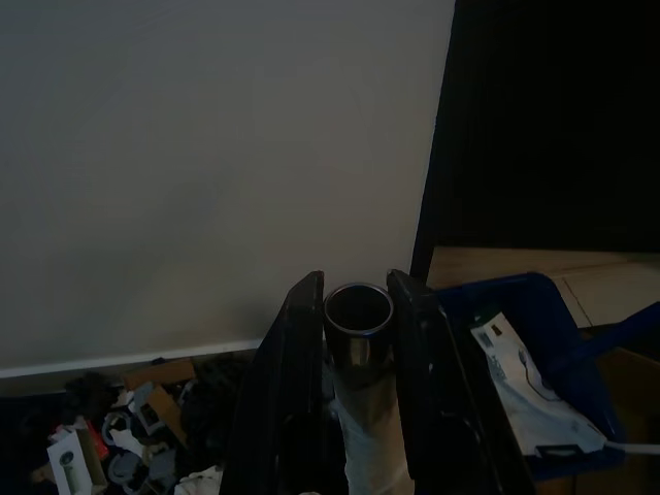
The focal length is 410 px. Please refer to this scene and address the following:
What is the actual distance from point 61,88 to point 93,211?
0.11 meters

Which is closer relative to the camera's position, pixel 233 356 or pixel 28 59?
pixel 28 59

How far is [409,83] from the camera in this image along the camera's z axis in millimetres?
303

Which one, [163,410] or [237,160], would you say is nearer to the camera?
[237,160]

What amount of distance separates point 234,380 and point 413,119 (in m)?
0.38

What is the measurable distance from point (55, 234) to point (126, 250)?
5.9cm

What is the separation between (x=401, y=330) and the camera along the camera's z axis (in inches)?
3.37

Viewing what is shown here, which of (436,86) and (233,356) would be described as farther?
(233,356)

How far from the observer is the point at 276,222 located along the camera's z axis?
38.8cm

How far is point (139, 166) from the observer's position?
32.5 cm

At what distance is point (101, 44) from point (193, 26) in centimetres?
6.0

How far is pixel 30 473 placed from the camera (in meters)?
0.48

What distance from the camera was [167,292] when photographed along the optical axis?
1.444 feet

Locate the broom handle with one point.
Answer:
(358, 325)

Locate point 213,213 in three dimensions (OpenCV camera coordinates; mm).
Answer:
(-105, -31, 372)

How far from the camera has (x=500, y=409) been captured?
0.215 feet

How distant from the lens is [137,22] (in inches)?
9.90

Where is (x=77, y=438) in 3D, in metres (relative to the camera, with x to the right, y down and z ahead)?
(-0.300, 0.227, 0.482)
